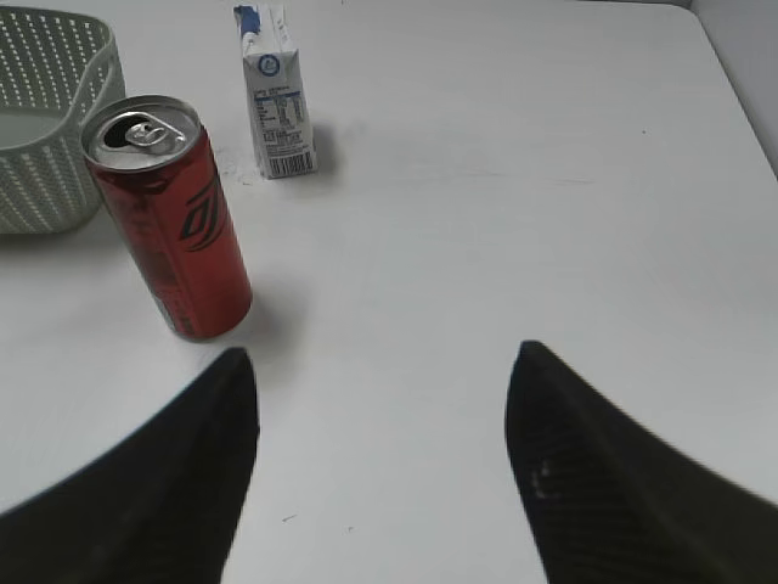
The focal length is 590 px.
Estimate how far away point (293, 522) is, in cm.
29.8
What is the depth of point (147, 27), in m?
0.595
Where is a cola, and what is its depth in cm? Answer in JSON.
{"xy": [184, 232], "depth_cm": 29.2}
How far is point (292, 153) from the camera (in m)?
0.438
